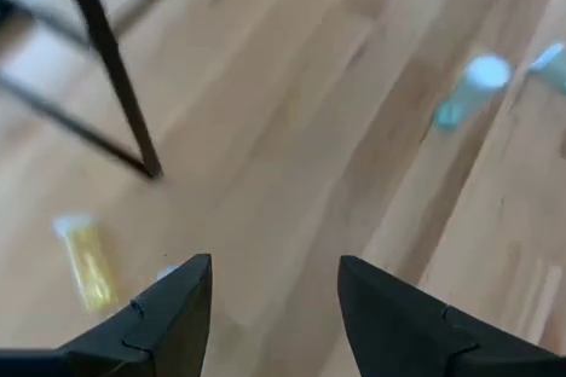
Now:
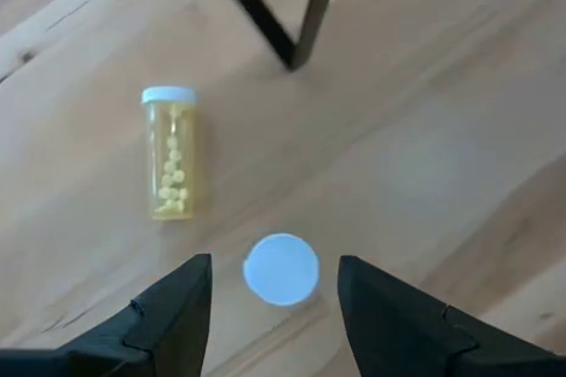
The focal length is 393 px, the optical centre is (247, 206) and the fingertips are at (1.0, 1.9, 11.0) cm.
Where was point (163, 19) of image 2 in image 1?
[58, 179]
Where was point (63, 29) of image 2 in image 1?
out of view
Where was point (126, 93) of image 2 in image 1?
[44, 235]
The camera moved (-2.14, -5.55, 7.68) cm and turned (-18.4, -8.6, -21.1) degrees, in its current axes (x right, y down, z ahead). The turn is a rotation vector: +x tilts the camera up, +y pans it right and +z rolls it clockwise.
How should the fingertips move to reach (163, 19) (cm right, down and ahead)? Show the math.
In image 1: (58, 179)
Lens distortion: small
Corrected for the turn = (58, 179) rotated by (18.4, 8.6, 21.1) degrees = (157, -8)
Shift in y = -8 - 19 = -27 px
Pixels from centre = -8 - 206 = -214 px
Depth = (focal length × move down - pixels from centre × move ahead) / shift = (393 × (-5.55) - (-214) × 7.68) / (-27) = (-2181.15 - (-1643.52)) / (-27) = -537.63 / (-27) = 19.9 cm
Right of the camera = (x - centre x) × depth / focal length = (163 - 247) × 19.9 / 393 = -4.3 cm
Down from the camera = (y - centre y) × depth / focal length = (19 - 206) × 19.9 / 393 = -9.5 cm
Offset = (right, down, depth) - fingertips = (-4.3, -9.5, 19.9) - (1.0, 1.9, 11.0) = (-5.3, -11.4, 8.9) cm
Is that point where the fingertips would close? no
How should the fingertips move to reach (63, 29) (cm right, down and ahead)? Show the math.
In image 1: out of view, so can't triangulate
Depth ≈ 21.0 cm
Right of the camera ≈ -9.9 cm
Down from the camera ≈ -9.6 cm
Offset = (right, down, depth) - fingertips = (-9.9, -9.6, 21.0) - (1.0, 1.9, 11.0) = (-10.9, -11.5, 10.0) cm
Is that point where the fingertips would close? no
